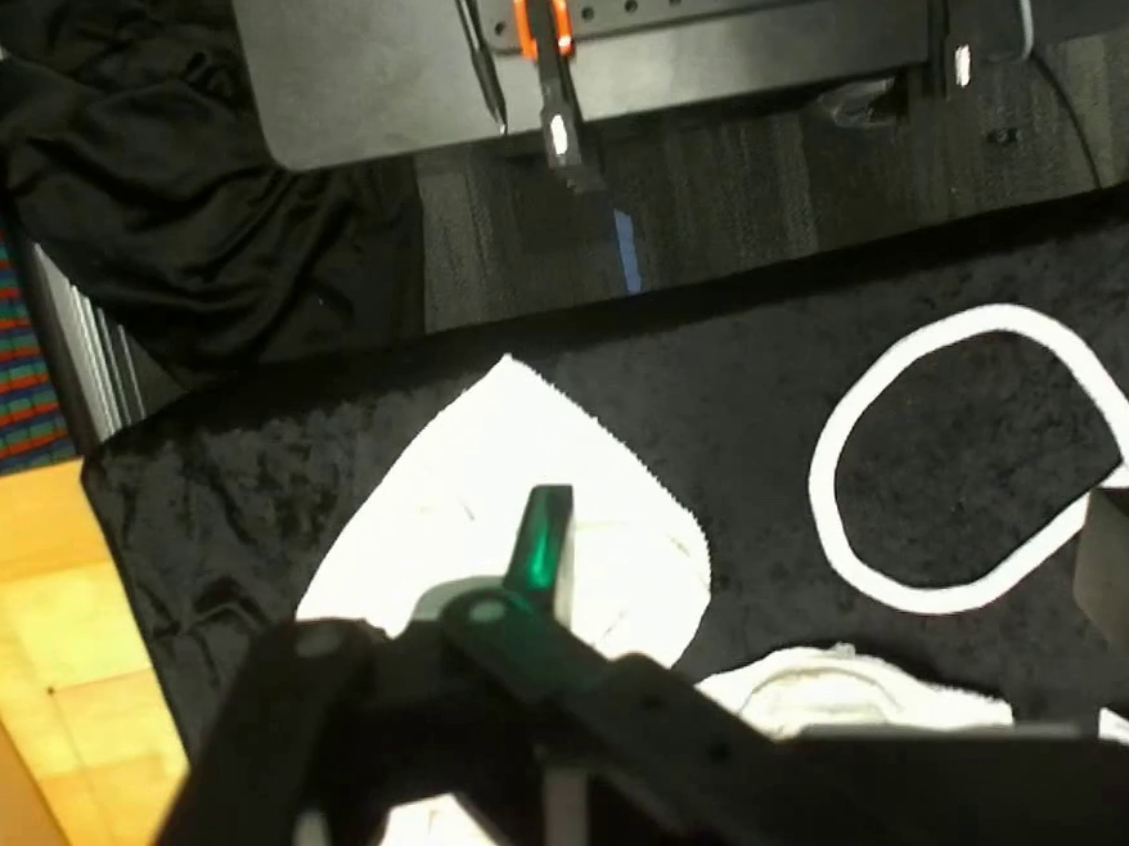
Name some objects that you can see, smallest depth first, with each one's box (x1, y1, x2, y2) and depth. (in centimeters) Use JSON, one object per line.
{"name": "white cloth", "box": [297, 357, 710, 846], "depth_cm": 56.1}
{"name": "white cloth", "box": [697, 644, 1013, 739], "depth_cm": 56.6}

